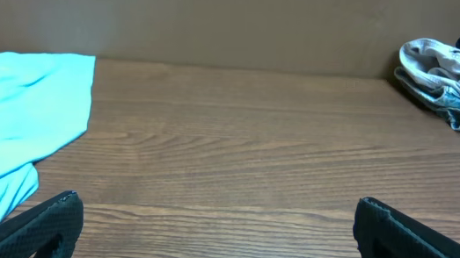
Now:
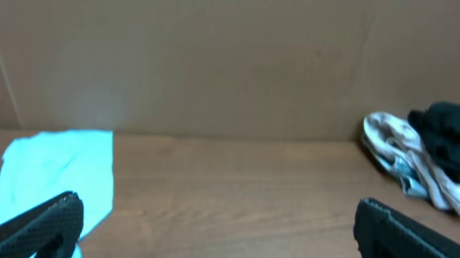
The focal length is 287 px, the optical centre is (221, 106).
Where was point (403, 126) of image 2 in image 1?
[453, 52]
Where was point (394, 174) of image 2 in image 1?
[440, 108]
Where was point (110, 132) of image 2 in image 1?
[92, 57]
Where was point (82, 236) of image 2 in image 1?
[42, 156]
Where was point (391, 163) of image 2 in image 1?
[437, 95]
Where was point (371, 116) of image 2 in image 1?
[410, 44]
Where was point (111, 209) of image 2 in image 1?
[85, 130]
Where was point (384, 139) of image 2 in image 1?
[426, 71]
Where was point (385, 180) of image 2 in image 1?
[428, 116]
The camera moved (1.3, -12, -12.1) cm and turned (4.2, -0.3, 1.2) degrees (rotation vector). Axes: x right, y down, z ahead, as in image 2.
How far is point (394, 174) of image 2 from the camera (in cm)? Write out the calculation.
Match in image 1: (440, 108)
Lens distortion: small
Corrected for the turn = (440, 108) rotated by (-4.2, 0.3, -1.2) degrees = (443, 124)
Disparity in y = 124 − 174 = -50 px
Pixels from centre = 124 − 106 = 18 px
Depth = (focal length × move down − pixels from centre × move ahead) / disparity = (287 × (-12) − 18 × (-12.1)) / (-50) = (-3444 − (-217.8)) / (-50) = -3226.2 / (-50) = 64.5 cm
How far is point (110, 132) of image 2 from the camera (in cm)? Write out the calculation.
Match in image 1: (92, 57)
Lens distortion: small
Corrected for the turn = (92, 57) rotated by (-4.2, 0.3, -1.2) degrees = (94, 81)
Disparity in y = 81 − 132 = -51 px
Pixels from centre = 81 − 106 = -25 px
Depth = (focal length × move down − pixels from centre × move ahead) / disparity = (287 × (-12) − (-25) × (-12.1)) / (-51) = (-3444 − 302.5) / (-51) = -3746.5 / (-51) = 73.5 cm
